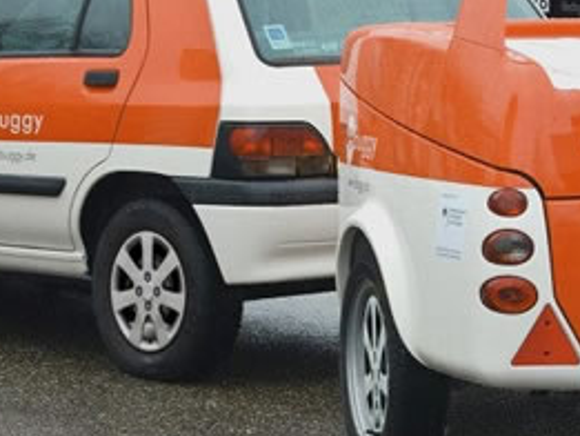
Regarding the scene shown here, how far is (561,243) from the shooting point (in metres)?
6.09

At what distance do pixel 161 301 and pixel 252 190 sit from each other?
1.89 feet

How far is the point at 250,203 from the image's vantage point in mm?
8042

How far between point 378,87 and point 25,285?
3.96m

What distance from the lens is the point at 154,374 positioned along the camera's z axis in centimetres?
838

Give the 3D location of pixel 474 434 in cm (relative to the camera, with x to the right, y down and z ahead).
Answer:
(57, 67, 758)

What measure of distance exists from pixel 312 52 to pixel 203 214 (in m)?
0.68

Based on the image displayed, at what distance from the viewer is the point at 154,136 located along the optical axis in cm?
829

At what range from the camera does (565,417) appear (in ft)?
25.7

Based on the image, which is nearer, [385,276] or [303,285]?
[385,276]

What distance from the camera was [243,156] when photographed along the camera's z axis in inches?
318

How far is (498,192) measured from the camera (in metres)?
6.10

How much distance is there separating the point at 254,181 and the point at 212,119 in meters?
0.26

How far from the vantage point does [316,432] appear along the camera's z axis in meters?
7.66

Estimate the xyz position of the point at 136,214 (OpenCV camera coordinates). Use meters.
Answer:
(-0.52, -0.01, 8.39)

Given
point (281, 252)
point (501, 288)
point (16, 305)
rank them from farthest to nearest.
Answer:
point (16, 305), point (281, 252), point (501, 288)

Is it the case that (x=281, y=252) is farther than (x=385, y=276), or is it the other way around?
(x=281, y=252)

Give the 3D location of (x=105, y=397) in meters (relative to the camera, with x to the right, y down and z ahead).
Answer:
(-0.61, 0.59, 8.20)

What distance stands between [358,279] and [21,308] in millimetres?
3255

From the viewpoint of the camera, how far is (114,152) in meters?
8.42

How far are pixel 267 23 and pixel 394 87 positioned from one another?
5.26 ft

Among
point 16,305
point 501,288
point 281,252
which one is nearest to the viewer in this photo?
point 501,288

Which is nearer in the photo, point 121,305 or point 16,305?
point 121,305
